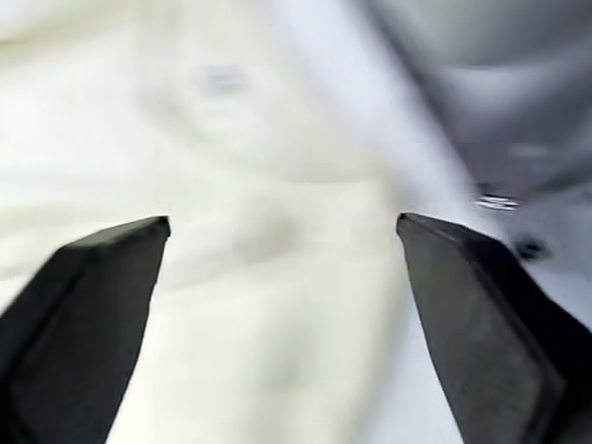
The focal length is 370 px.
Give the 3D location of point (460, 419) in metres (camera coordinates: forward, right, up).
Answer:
(0.070, 0.031, -0.038)

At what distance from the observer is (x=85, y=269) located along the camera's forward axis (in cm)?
6.6

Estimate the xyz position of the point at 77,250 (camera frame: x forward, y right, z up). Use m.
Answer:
(0.069, -0.039, -0.005)

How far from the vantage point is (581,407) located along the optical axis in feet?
0.17

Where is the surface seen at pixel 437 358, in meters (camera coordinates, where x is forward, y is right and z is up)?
(0.082, 0.031, -0.030)

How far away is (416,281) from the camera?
9.4 cm

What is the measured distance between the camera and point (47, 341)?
5.7cm

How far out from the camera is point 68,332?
0.206 feet

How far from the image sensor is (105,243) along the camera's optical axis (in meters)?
0.07

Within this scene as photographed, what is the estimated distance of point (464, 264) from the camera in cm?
6.5

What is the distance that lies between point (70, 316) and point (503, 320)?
0.226 feet

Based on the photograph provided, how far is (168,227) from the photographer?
0.322 feet

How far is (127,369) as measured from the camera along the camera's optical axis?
0.258ft
